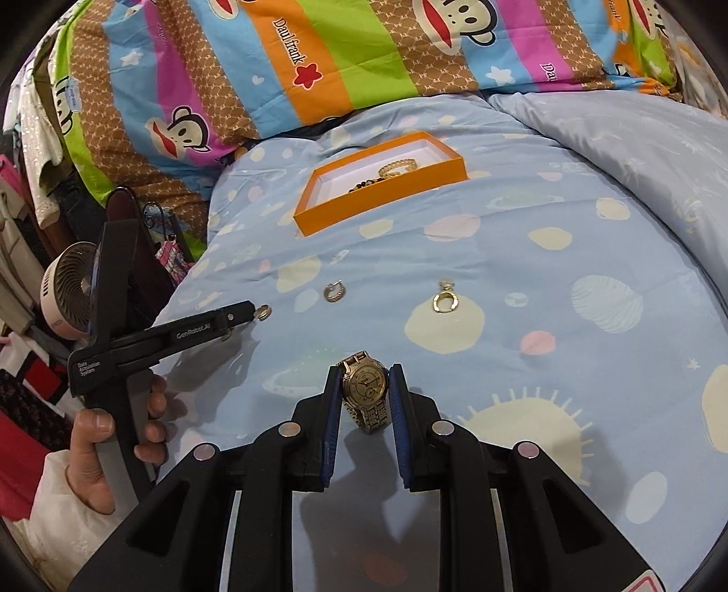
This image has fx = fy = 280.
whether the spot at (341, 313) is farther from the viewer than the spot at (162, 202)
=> no
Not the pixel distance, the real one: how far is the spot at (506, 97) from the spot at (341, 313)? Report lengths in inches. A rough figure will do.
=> 24
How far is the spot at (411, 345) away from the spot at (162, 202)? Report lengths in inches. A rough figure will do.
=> 32
